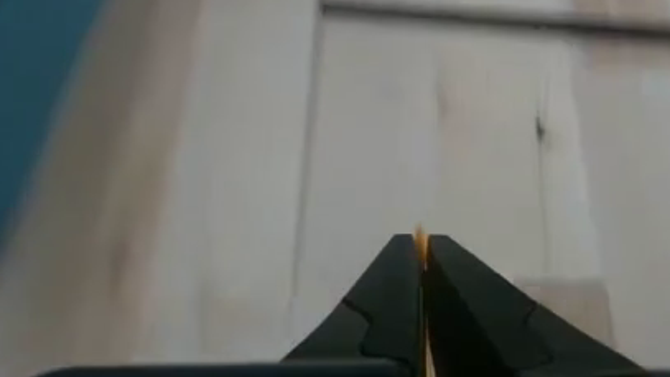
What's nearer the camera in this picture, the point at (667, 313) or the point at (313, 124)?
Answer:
point at (667, 313)
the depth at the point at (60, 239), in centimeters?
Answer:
17.2
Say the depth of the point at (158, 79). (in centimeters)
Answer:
19.3
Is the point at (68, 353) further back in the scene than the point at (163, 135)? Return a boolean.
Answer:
False
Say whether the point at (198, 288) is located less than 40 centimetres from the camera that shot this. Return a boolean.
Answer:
True
